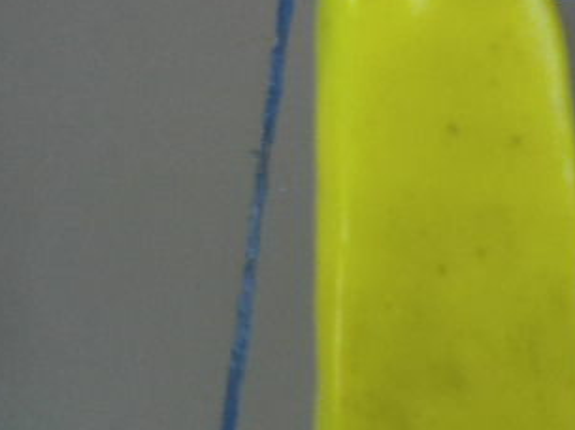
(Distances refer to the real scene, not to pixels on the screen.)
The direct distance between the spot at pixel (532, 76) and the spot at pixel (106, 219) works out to 46.3cm.
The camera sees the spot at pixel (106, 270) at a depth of 55.2cm.
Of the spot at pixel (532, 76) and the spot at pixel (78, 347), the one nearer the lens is the spot at pixel (532, 76).
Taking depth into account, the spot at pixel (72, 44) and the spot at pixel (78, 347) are 19.1cm apart.
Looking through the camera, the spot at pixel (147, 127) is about 53.1cm away.
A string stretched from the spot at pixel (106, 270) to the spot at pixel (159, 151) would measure 8.3cm.
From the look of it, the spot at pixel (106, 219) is 54.9cm from the camera.
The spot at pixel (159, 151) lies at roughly 52.9cm from the camera.
